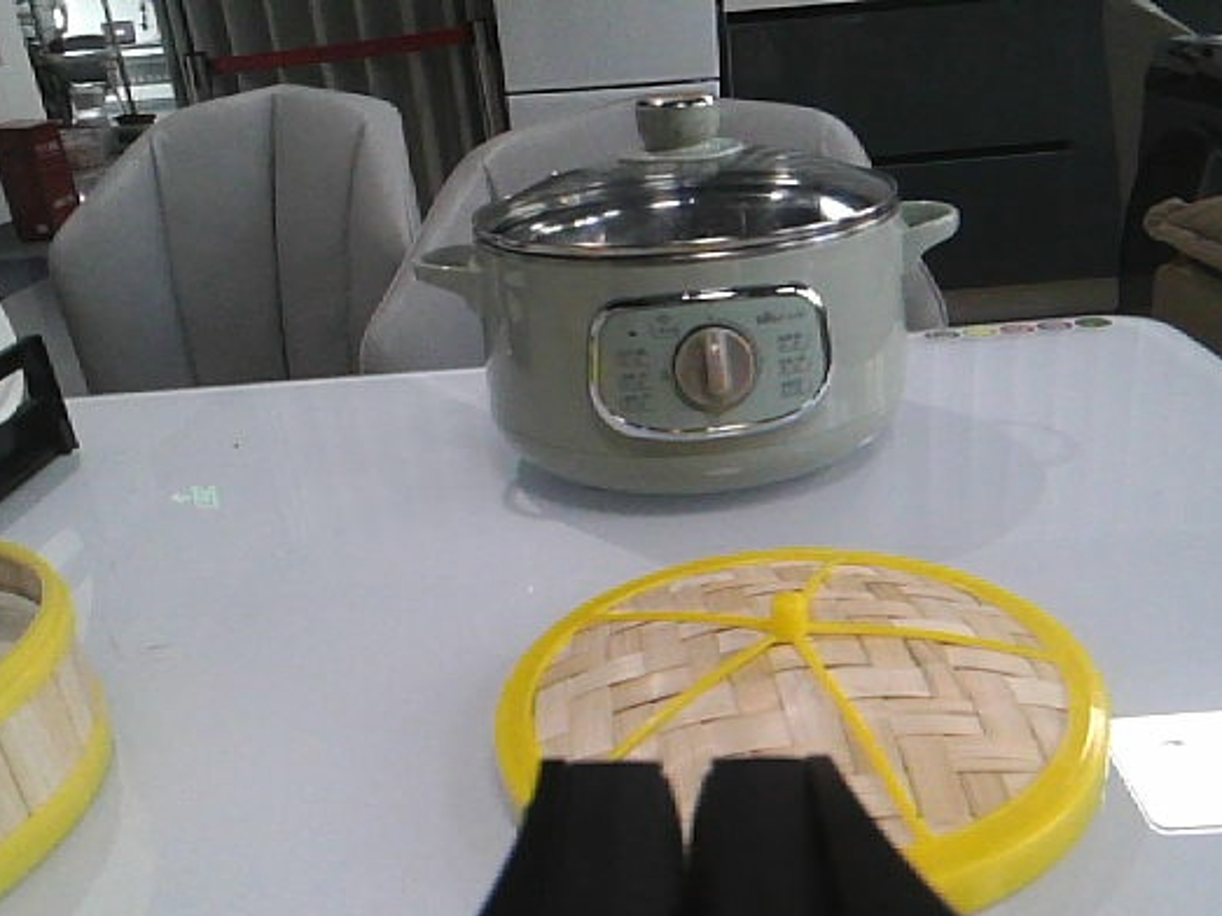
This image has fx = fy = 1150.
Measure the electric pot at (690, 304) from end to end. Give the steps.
Real size ≈ 26.5 cm
Endpoints: (474, 214), (896, 404)
Size in the image = √((896 - 474)² + (404 - 214)²) = 463 px
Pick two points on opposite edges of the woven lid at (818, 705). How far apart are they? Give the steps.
Real size ≈ 21.9 cm
Endpoints: (542, 638), (1103, 774)
Size in the image = √((1103 - 542)² + (774 - 638)²) = 577 px
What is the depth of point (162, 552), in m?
0.627
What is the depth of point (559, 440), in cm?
61.1
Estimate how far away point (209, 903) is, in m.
0.377
